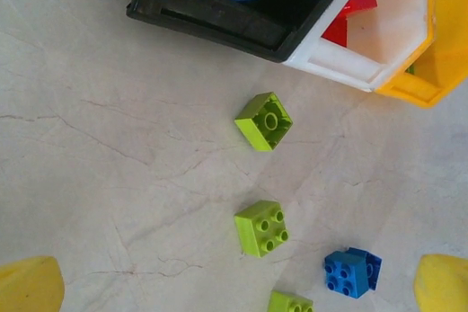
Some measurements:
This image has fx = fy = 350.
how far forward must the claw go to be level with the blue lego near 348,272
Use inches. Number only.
6.3
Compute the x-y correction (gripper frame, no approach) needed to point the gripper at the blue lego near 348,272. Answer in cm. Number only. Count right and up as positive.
(10.0, -16.8)
